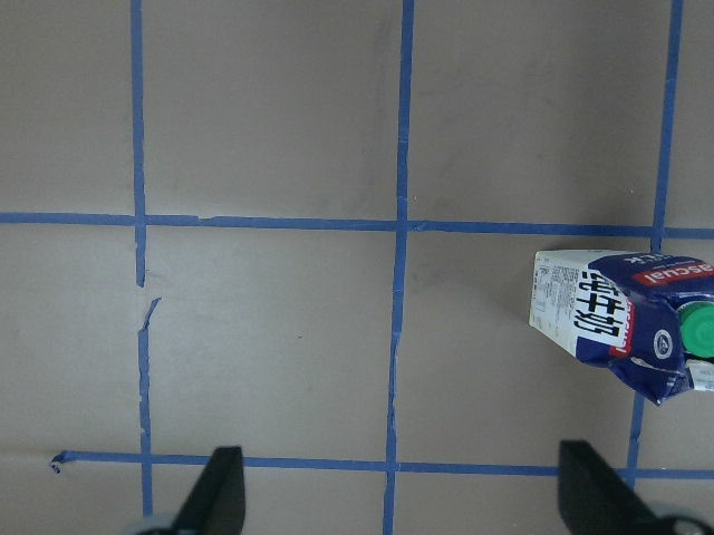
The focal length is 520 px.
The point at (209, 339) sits 50 centimetres from the camera.
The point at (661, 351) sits 31 centimetres from the camera.
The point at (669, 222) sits 48 centimetres from the camera.
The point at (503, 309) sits 49 centimetres from the camera.
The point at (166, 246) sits 49 centimetres from the camera.
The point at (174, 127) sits 47 centimetres from the camera.
